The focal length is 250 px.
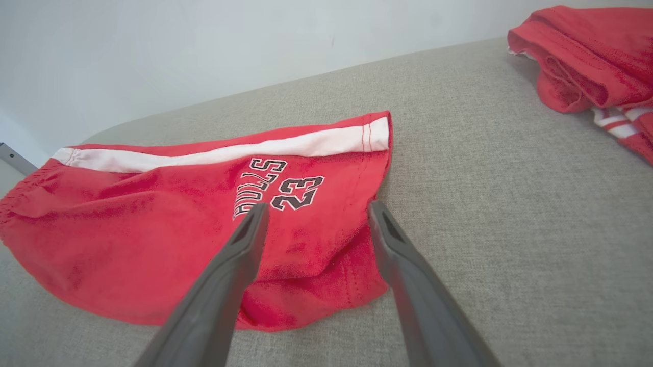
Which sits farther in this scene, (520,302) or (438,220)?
(438,220)

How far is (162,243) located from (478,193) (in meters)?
0.209

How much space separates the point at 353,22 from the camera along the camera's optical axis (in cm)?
43.7

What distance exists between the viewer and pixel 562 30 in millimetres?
179

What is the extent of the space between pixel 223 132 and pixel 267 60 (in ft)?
1.007

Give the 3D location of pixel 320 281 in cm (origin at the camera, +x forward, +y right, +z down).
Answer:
(13.1, -0.3, 4.1)

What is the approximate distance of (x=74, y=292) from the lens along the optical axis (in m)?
0.178

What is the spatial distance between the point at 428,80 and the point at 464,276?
20.2 centimetres

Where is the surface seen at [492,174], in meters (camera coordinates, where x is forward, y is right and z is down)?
(0.150, 0.101, -0.018)

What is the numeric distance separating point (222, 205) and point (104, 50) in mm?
666

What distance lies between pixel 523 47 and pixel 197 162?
11.38 inches

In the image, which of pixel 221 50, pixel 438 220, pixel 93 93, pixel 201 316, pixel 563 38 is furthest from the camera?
pixel 93 93

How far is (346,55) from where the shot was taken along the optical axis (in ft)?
1.570

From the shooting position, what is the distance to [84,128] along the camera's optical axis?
72.8cm

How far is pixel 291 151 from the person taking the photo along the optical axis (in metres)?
0.186

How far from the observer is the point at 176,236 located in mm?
174

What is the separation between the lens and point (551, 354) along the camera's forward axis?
0.093 metres

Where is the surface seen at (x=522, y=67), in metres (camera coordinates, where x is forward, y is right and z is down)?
(0.217, 0.176, -0.123)

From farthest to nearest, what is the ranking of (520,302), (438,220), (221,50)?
(221,50) > (438,220) > (520,302)

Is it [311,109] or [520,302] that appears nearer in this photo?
[520,302]

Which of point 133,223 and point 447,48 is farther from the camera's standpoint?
point 447,48

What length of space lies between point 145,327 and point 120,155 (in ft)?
0.525

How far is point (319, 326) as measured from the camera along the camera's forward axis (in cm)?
12.6
